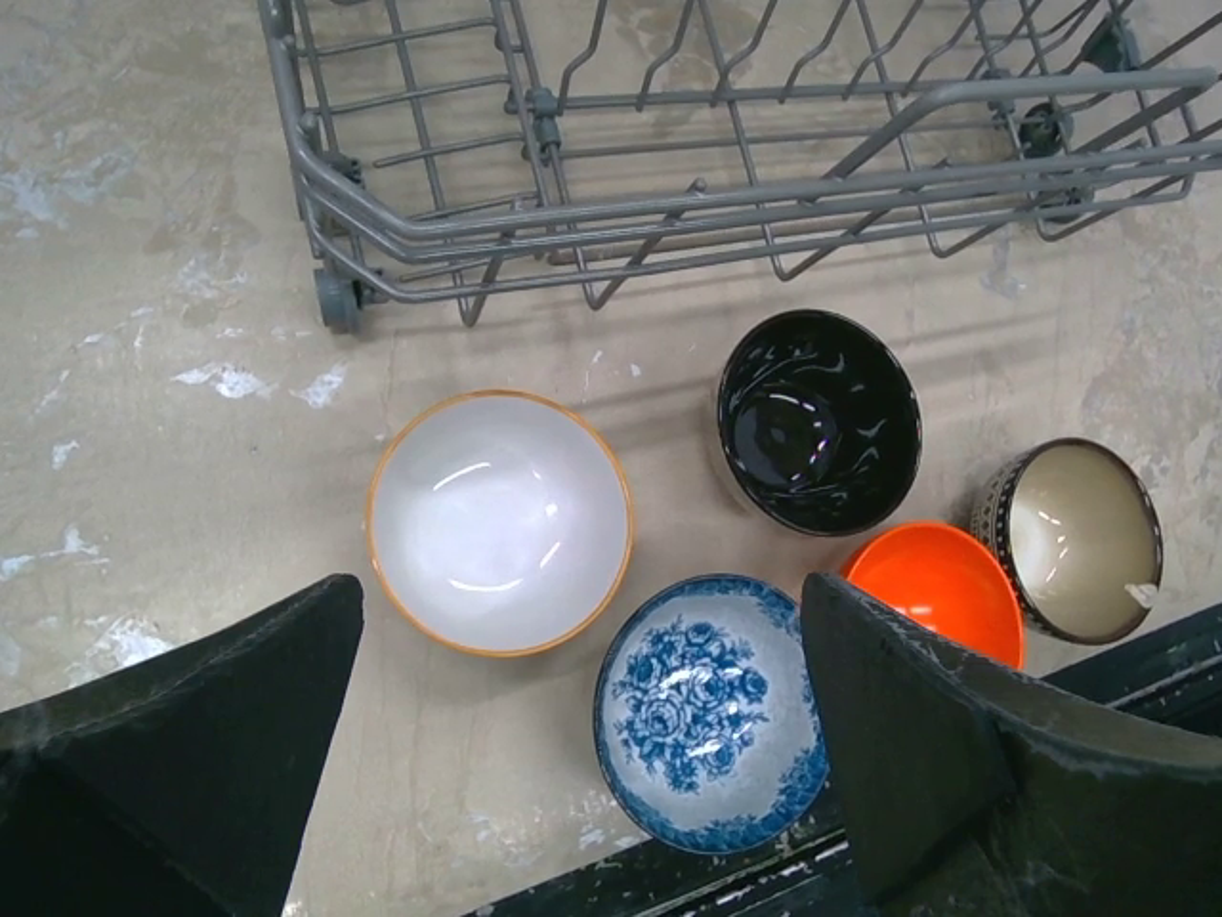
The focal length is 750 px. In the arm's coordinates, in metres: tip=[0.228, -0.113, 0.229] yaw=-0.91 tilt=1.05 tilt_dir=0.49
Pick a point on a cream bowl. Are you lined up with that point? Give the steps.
Cream bowl: pixel (499, 511)
Going straight down, the gripper lands at: (470, 601)
Error right in the picture: about 0.013 m
Error up in the picture: about 0.042 m
Picture right, in the arm's axes = (cos(yaw), sin(yaw)) = (cos(-0.91), sin(-0.91)) = (0.614, -0.790)
Picture up, in the arm's axes = (-sin(yaw), cos(yaw)) = (0.790, 0.614)
Move = error right * picture right + error up * picture up = 0.013 * (0.614, -0.790) + 0.042 * (0.790, 0.614) = (0.041, 0.016) m
Goal = tip + move = (0.228, -0.113) + (0.041, 0.016) = (0.269, -0.097) m
Distance to move = sqrt(0.041^2 + 0.016^2) = 0.044 m
Lined up (within 0.02 m)? 0.044 >= 0.02, so no
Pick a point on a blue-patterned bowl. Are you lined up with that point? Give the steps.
Blue-patterned bowl: pixel (707, 717)
Going straight down, the gripper lands at: (470, 601)
Error right in the picture: about 0.120 m
Error up in the picture: about -0.055 m
Picture right, in the arm's axes = (cos(yaw), sin(yaw)) = (cos(-0.91), sin(-0.91)) = (0.614, -0.790)
Picture up, in the arm's axes = (-sin(yaw), cos(yaw)) = (0.790, 0.614)
Move = error right * picture right + error up * picture up = 0.120 * (0.614, -0.790) + (-0.055) * (0.790, 0.614) = (0.030, -0.129) m
Goal = tip + move = (0.228, -0.113) + (0.030, -0.129) = (0.258, -0.242) m
Distance to move = sqrt(0.030^2 + (-0.129)^2) = 0.132 m
Lined up (within 0.02 m)? 0.132 >= 0.02, so no
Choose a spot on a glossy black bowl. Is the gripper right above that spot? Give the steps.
Glossy black bowl: pixel (816, 402)
Going straight down, the gripper lands at: (470, 601)
Error right in the picture: about 0.181 m
Error up in the picture: about 0.107 m
Picture right, in the arm's axes = (cos(yaw), sin(yaw)) = (cos(-0.91), sin(-0.91)) = (0.614, -0.790)
Picture up, in the arm's axes = (-sin(yaw), cos(yaw)) = (0.790, 0.614)
Move = error right * picture right + error up * picture up = 0.181 * (0.614, -0.790) + 0.107 * (0.790, 0.614) = (0.196, -0.077) m
Goal = tip + move = (0.228, -0.113) + (0.196, -0.077) = (0.424, -0.190) m
Distance to move = sqrt(0.196^2 + (-0.077)^2) = 0.211 m
Lined up (within 0.02 m)? 0.211 >= 0.02, so no
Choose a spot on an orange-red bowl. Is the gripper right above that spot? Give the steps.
Orange-red bowl: pixel (930, 572)
Going straight down, the gripper lands at: (470, 601)
Error right in the picture: about 0.240 m
Error up in the picture: about 0.016 m
Picture right, in the arm's axes = (cos(yaw), sin(yaw)) = (cos(-0.91), sin(-0.91)) = (0.614, -0.790)
Picture up, in the arm's axes = (-sin(yaw), cos(yaw)) = (0.790, 0.614)
Move = error right * picture right + error up * picture up = 0.240 * (0.614, -0.790) + 0.016 * (0.790, 0.614) = (0.160, -0.180) m
Goal = tip + move = (0.228, -0.113) + (0.160, -0.180) = (0.388, -0.293) m
Distance to move = sqrt(0.160^2 + (-0.180)^2) = 0.241 m
Lined up (within 0.02 m)? 0.241 >= 0.02, so no
